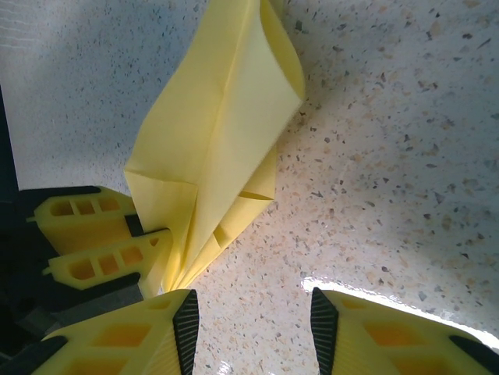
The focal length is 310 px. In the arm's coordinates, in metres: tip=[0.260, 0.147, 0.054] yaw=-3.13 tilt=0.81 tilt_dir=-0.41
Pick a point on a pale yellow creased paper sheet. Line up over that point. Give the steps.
Pale yellow creased paper sheet: at (199, 169)
Going straight down, the gripper lands at: (333, 260)
Error right in the picture ≈ -0.059 m
Error up in the picture ≈ 0.037 m
Picture right, in the arm's axes = (cos(yaw), sin(yaw)) = (cos(-3.13), sin(-3.13)) = (-1.000, -0.012)
Picture up, in the arm's axes = (-sin(yaw), cos(yaw)) = (0.012, -1.000)
Move = error right × picture right + error up × picture up = -0.059 × (-1.000, -0.012) + 0.037 × (0.012, -1.000) = (0.059, -0.036) m
Target = tip + move = (0.260, 0.147) + (0.059, -0.036) = (0.319, 0.111) m
Distance to move = √(0.059² + (-0.036)²) = 0.069 m
Lined up already (within 0.02 m)? 0.069 ≥ 0.02, so no
